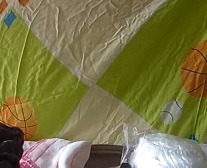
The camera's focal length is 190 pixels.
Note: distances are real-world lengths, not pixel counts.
What's the as-the-crow-flies distance from point (132, 110) to point (136, 125)?
Answer:
approximately 0.042 m
What depth would a depth sensor at the camera report for point (15, 145)?
Answer:
approximately 0.149 m
depth of point (144, 41)
Answer:
approximately 0.449 m
What's the range from the camera to point (98, 26)?
Answer:
approximately 0.455 m
Checking: how far is point (138, 125) from my camera right now?
Answer:
approximately 0.493 m
what depth is point (136, 125) at
Answer:
approximately 0.494 m
